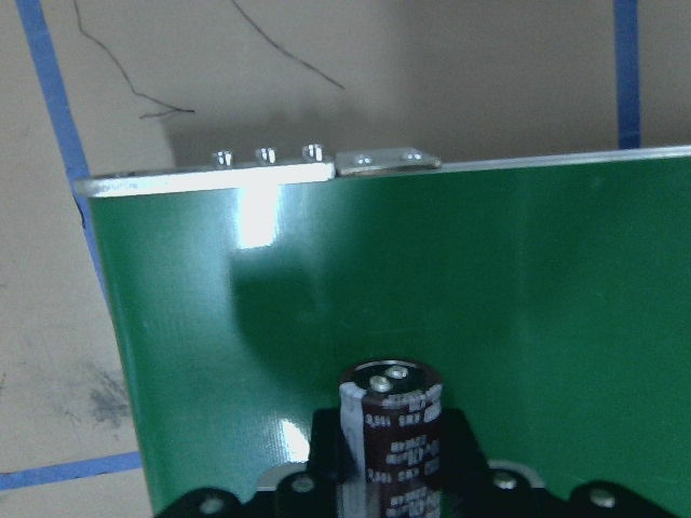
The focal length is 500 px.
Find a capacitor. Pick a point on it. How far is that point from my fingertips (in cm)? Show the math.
Where the fingertips would meet: at (387, 440), depth ~ 16.0 cm
Capacitor: at (390, 396), depth ~ 13.1 cm
Ahead = object depth - fingertip depth = 13.1 - 16.0 = -2.9 cm
Right of the fingertips ~ -0.1 cm
Down from the fingertips ~ -2.2 cm
Total distance = sqrt(ahead**2 + right**2 + down**2) = sqrt((-2.9)**2 + (-0.1)**2 + (-2.2)**2) = 3.6 cm
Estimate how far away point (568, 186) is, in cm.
15.9
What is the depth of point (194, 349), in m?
0.17
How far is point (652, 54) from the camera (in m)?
0.21
